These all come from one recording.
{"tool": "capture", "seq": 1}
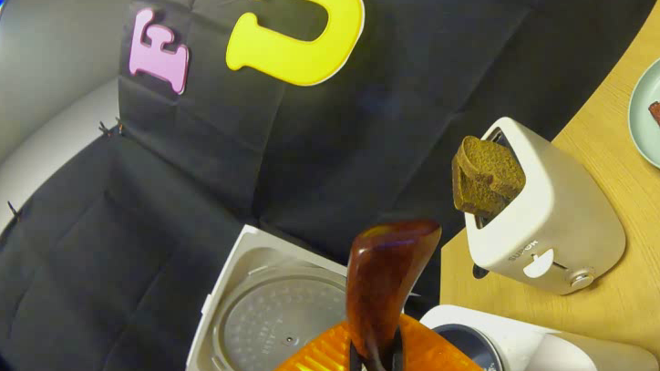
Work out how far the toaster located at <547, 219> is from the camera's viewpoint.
about 19.6 centimetres
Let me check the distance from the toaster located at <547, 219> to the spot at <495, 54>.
about 40.5 centimetres
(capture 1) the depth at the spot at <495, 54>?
about 42.7 centimetres
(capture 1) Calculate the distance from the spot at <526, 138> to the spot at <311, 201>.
about 58.6 centimetres
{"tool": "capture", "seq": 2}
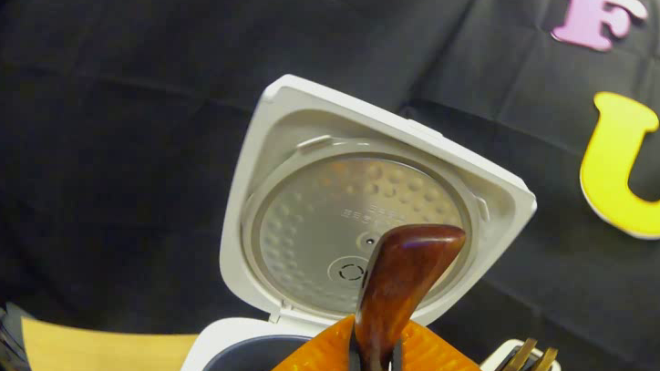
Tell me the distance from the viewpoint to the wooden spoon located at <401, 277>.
about 8.1 centimetres
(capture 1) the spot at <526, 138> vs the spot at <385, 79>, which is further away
the spot at <385, 79>
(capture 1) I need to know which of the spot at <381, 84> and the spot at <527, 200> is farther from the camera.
the spot at <381, 84>
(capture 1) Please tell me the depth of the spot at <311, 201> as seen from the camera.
about 78.4 centimetres
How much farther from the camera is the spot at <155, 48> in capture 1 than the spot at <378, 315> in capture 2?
58.2 centimetres
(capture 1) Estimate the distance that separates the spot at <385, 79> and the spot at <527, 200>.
about 41.4 centimetres
